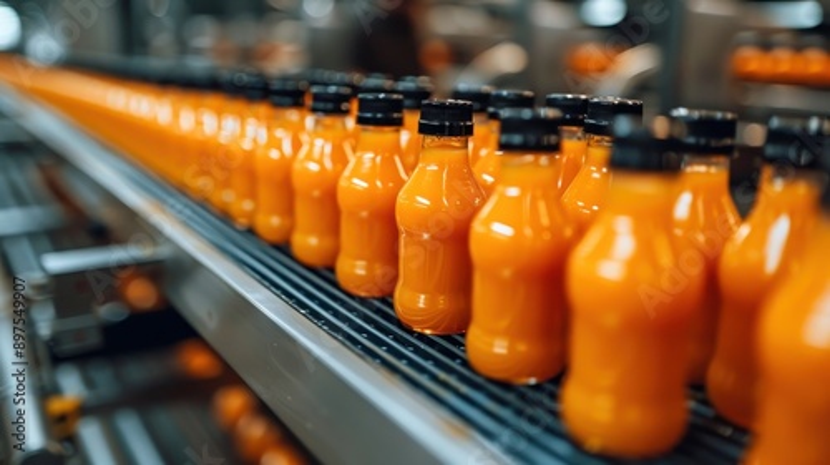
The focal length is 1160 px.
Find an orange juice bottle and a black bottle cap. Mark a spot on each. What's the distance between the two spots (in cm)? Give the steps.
Orange juice bottle: at (628, 314), depth ~ 58.9 cm
Black bottle cap: at (704, 130), depth ~ 64.3 cm
Gap across the image ~ 11.2 cm
Depth gap = 64.3 - 58.9 = 5.4 cm
Total distance = sqrt(gap across the image**2 + depth gap**2) = sqrt(11.2**2 + 5.4**2) = 12.4 cm
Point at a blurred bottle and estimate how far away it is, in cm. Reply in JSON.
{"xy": [520, 258], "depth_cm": 65.3}
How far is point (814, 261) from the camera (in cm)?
54.2
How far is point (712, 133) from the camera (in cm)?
64.3
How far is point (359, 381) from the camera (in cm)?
68.0
